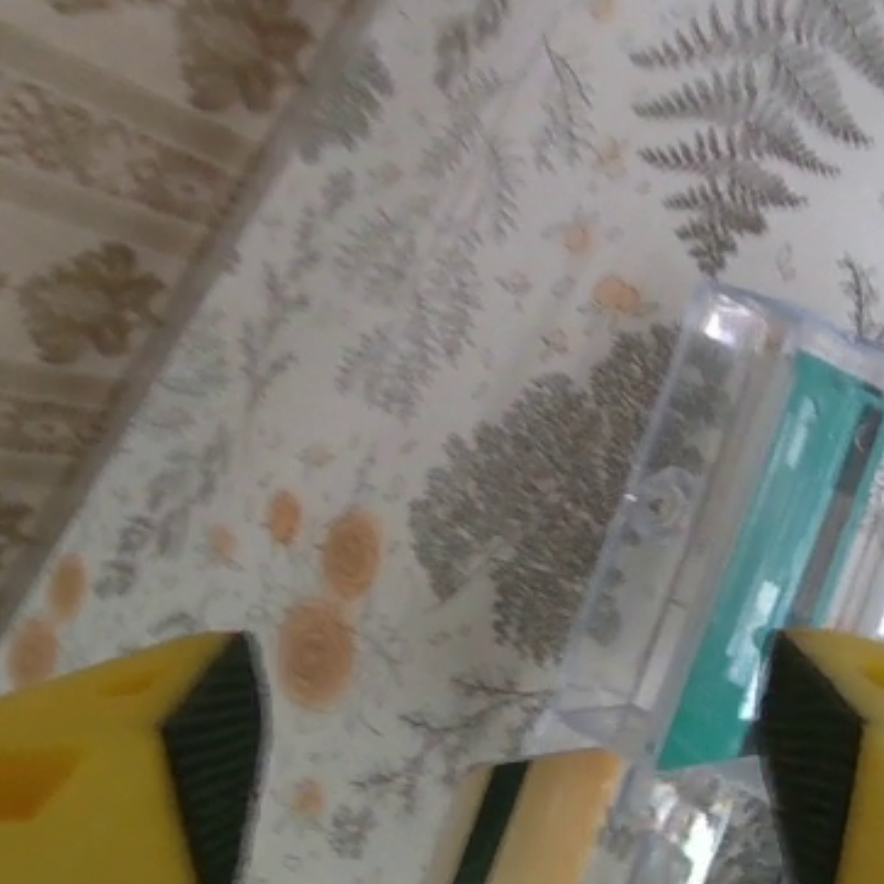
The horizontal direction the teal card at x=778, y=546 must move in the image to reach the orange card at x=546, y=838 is left.
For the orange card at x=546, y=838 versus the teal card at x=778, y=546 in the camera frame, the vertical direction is down.
